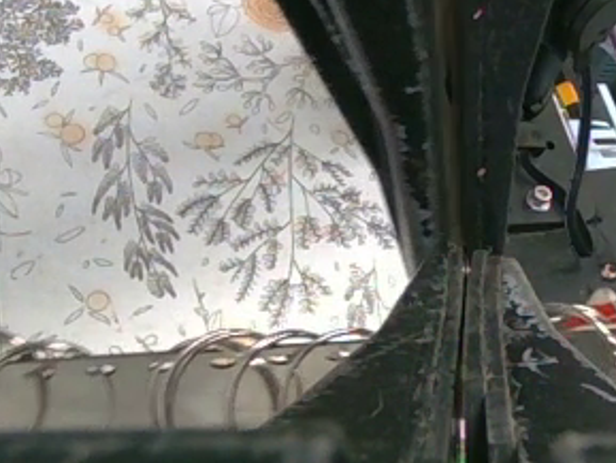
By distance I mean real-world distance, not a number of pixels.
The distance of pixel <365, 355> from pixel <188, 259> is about 34.0 cm.
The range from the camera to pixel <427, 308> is 11.5 cm.
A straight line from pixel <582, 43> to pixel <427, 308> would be 33.9 cm long.
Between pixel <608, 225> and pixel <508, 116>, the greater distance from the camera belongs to pixel <608, 225>.
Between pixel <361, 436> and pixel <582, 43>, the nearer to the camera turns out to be pixel <361, 436>.
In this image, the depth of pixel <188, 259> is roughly 43.5 cm.
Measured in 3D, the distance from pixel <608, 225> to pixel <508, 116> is 36.9 cm.
